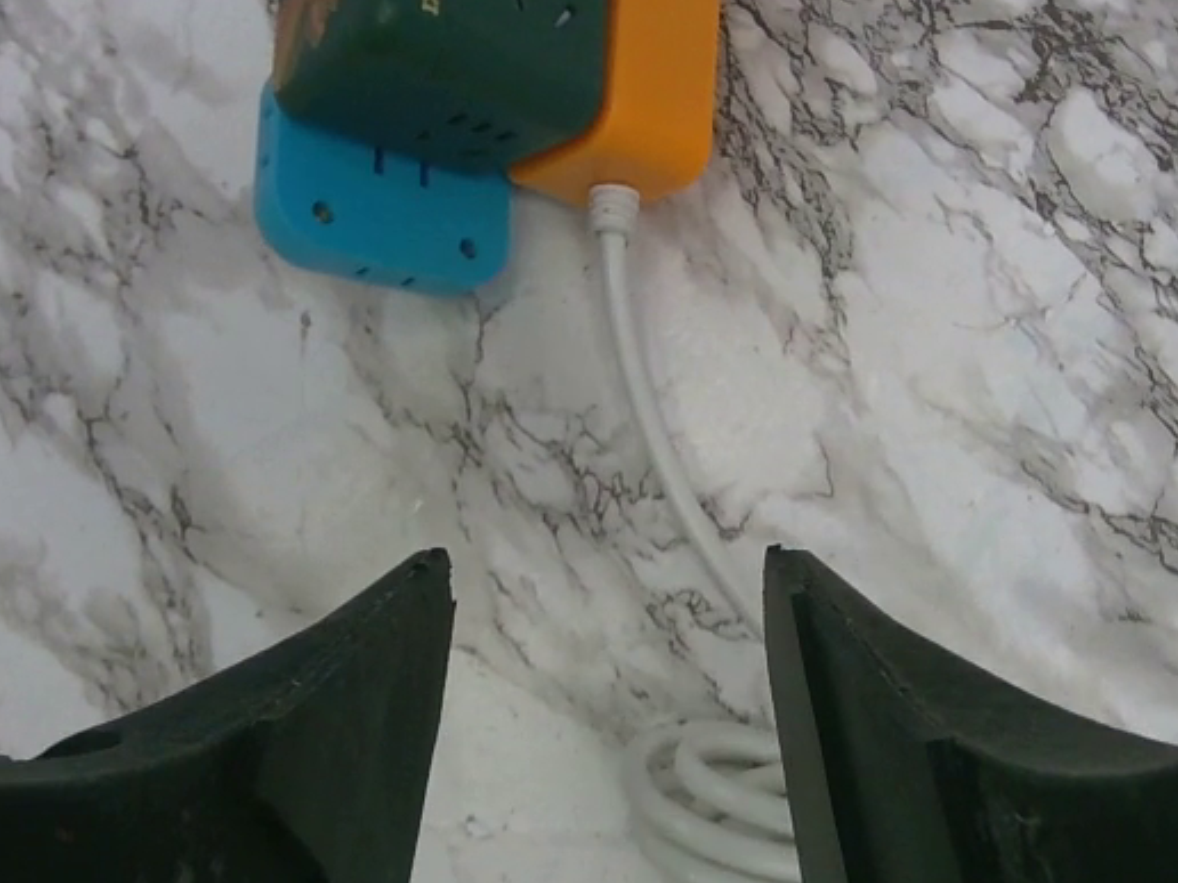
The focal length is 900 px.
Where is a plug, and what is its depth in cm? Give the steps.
Location: (348, 208)
Edges: (256, 166), (506, 261)
Size in the image = sqrt((506 - 256)^2 + (261 - 166)^2) = 267 px
True size: about 6.7 cm
Depth = focal length * true size / size in the image = 900 * 6.7 / 267 = 22.6 cm
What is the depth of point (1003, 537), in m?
0.237
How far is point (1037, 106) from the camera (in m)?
0.246
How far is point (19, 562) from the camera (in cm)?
27.6
